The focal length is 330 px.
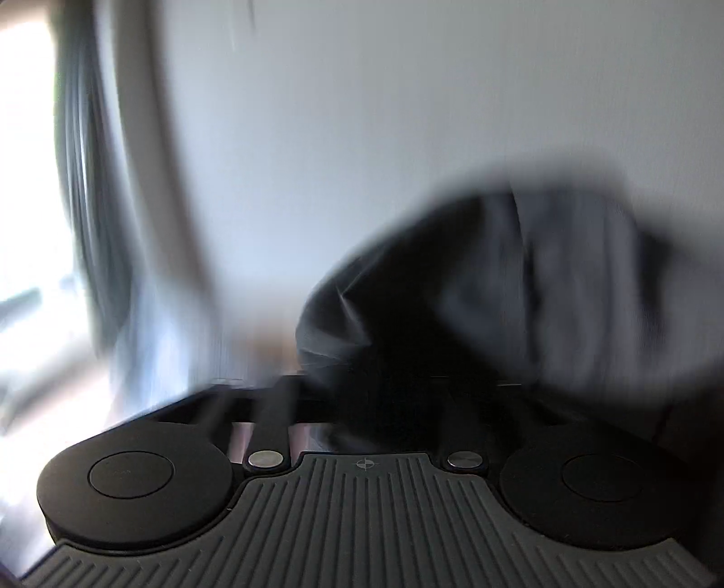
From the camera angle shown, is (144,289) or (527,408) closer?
(527,408)

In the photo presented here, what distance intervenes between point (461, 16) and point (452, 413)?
1.573 ft

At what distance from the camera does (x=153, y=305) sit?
936 mm

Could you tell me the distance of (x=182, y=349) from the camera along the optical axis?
34.17 inches

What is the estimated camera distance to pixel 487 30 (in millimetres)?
322

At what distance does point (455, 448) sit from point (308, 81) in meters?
0.603

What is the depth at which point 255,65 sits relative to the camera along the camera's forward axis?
1.777ft

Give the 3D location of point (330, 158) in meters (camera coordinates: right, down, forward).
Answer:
(-0.064, -0.232, 0.551)

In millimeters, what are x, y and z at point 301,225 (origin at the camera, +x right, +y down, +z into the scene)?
(-131, -135, 655)

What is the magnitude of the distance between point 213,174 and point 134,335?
568mm

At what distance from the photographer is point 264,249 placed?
2.477 ft

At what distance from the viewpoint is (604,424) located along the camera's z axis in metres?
0.062

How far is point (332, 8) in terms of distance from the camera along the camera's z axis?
41.0 cm

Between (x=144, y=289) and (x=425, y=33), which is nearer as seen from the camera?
(x=425, y=33)

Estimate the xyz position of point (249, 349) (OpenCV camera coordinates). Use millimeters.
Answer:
(-315, 149, 866)

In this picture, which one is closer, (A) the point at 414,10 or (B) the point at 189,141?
(A) the point at 414,10

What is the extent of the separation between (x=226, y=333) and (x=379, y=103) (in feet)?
2.390

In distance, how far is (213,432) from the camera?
0.066 m

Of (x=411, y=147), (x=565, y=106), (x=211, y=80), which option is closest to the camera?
(x=565, y=106)

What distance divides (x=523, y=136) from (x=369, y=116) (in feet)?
0.768

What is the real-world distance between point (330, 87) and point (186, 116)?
50.3cm

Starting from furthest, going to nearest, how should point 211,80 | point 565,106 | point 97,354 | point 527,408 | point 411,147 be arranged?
1. point 97,354
2. point 211,80
3. point 411,147
4. point 565,106
5. point 527,408

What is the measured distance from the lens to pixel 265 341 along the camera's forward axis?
84.0 centimetres
